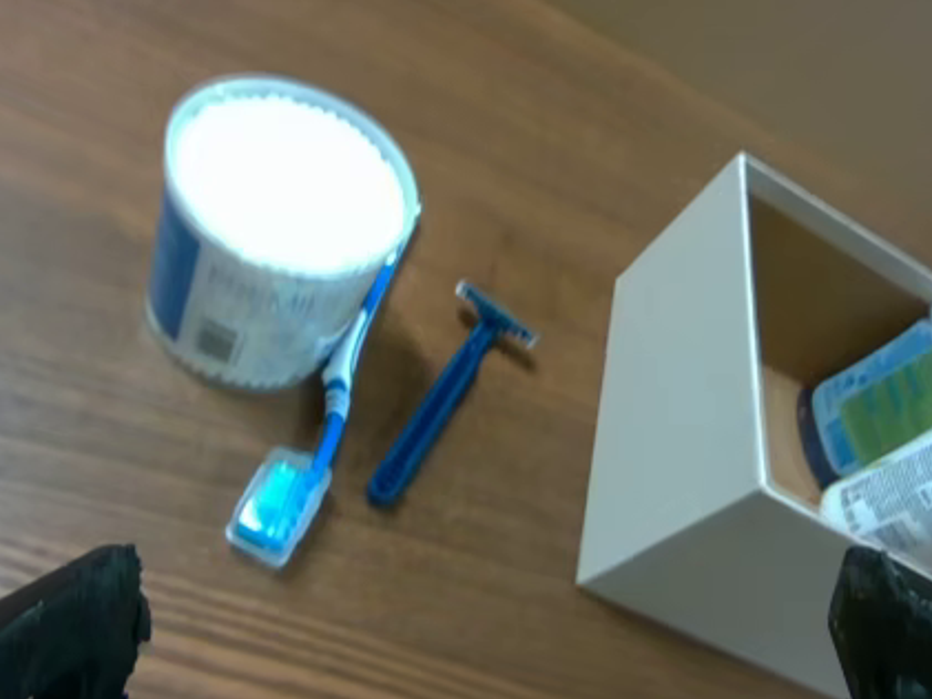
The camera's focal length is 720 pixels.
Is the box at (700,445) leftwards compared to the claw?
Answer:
No
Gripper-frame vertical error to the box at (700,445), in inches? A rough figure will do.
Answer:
Move 3 inches down.
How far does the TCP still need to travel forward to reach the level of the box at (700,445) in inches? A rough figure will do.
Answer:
Estimated 5 inches.
